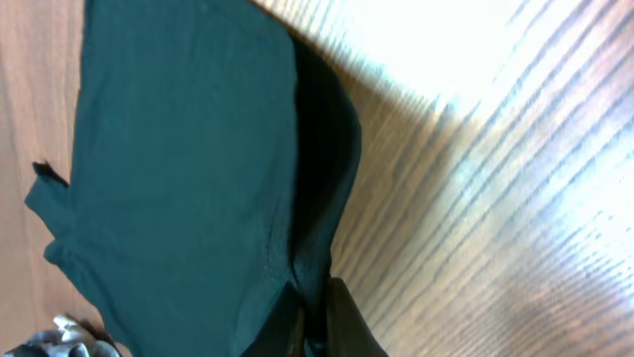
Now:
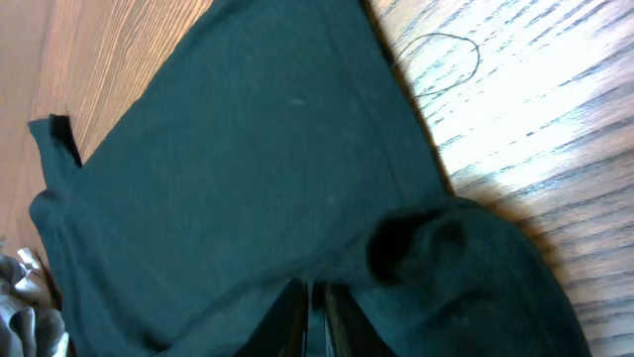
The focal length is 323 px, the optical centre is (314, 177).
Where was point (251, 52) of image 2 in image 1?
[136, 53]
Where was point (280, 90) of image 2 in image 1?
[158, 64]
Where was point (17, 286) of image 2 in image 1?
[63, 339]
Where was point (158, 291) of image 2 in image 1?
[157, 247]
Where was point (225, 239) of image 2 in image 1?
[173, 172]
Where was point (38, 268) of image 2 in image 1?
[74, 324]
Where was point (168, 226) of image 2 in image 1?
[143, 193]
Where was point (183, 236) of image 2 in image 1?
[153, 192]
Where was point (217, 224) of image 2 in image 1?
[166, 166]
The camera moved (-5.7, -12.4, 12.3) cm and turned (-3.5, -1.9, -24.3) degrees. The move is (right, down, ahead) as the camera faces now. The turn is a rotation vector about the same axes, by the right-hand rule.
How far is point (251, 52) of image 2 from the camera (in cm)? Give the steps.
Same point in image 1: (136, 53)
Lens distortion: small
Without the rotation = (136, 53) rotated by (3.5, 1.9, 24.3) degrees = (216, -30)
Disparity in y = -30 - 52 = -82 px
Pixels from centre = -30 - 177 = -207 px
Depth = (focal length · move down - pixels from centre · move ahead) / disparity = (323 · (-12.4) - (-207) · 12.3) / (-82) = (-4005.2 - (-2546.1)) / (-82) = -1459.1 / (-82) = 17.8 cm
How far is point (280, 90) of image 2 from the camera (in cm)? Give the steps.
Same point in image 1: (158, 64)
Lens distortion: small
Without the rotation = (158, 64) rotated by (3.5, 1.9, 24.3) degrees = (231, -10)
Disparity in y = -10 - 90 = -100 px
Pixels from centre = -10 - 177 = -187 px
Depth = (focal length · move down - pixels from centre · move ahead) / disparity = (323 · (-12.4) - (-187) · 12.3) / (-100) = (-4005.2 - (-2300.1)) / (-100) = -1705.1 / (-100) = 17.1 cm
